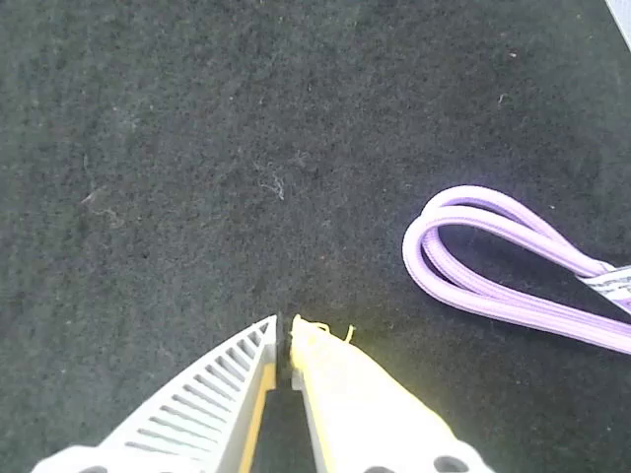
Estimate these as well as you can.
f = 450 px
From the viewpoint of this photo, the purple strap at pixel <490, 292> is 140mm away.
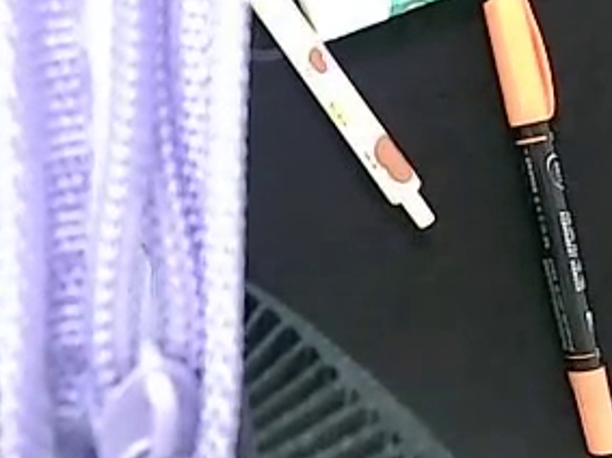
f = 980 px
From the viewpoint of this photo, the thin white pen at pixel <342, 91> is 284mm away.
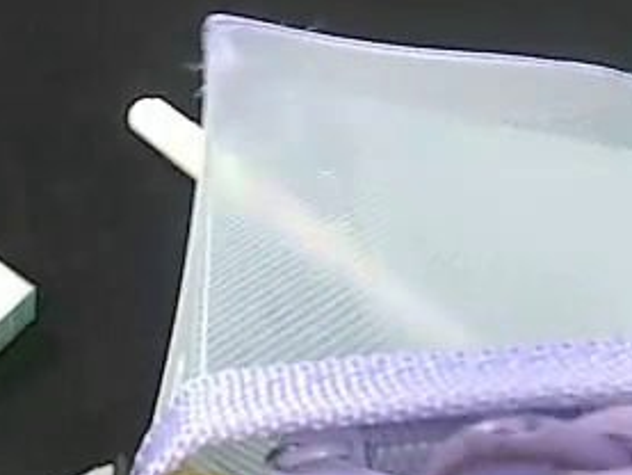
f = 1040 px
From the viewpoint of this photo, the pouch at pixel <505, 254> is 260mm away.
